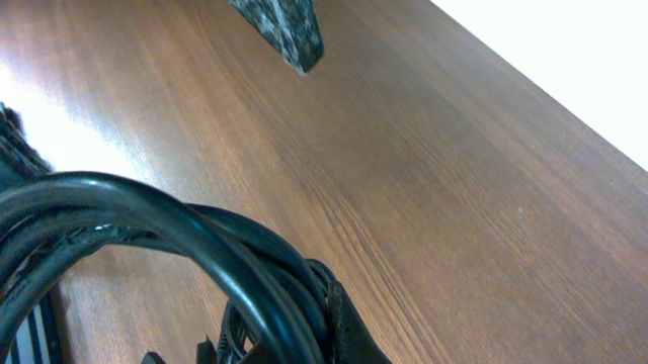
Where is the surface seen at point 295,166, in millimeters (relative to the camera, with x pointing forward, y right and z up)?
(466, -37, 20)

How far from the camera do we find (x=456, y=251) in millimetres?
404

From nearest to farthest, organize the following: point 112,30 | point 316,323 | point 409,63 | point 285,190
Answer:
point 316,323, point 285,190, point 409,63, point 112,30

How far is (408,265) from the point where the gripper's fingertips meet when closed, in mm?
327

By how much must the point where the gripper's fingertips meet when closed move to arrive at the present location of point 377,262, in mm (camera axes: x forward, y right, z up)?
(304, 68, -65)

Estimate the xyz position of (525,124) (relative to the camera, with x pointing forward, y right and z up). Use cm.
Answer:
(49.6, 31.1, 8.5)

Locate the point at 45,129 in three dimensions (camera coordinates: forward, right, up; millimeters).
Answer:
(503, -427, 78)

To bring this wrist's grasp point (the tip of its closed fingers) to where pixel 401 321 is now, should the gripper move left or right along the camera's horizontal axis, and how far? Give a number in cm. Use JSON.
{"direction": "right", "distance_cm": 9.0}

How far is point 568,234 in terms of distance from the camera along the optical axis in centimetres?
41.3

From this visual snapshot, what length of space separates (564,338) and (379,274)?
21.0cm

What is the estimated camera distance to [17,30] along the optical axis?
0.61 meters

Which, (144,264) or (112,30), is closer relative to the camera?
(144,264)

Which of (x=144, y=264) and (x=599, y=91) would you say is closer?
(x=144, y=264)

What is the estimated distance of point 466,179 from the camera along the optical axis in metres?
0.45

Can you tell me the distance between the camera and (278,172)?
0.46 m

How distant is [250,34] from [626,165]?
0.63m

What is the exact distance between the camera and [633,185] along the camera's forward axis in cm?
44.5

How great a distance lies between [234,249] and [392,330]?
34.9 cm

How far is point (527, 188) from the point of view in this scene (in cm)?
44.5

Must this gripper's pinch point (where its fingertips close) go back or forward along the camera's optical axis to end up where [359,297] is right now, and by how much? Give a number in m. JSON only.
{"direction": "forward", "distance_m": 0.285}

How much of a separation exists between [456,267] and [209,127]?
0.40 metres

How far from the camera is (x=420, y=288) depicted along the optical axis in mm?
384

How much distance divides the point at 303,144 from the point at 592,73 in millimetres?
420

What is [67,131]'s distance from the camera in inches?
19.69

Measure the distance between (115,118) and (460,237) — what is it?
1.750 ft

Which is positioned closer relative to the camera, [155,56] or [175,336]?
[175,336]

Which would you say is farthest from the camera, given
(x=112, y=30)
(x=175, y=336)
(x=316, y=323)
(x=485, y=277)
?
(x=112, y=30)
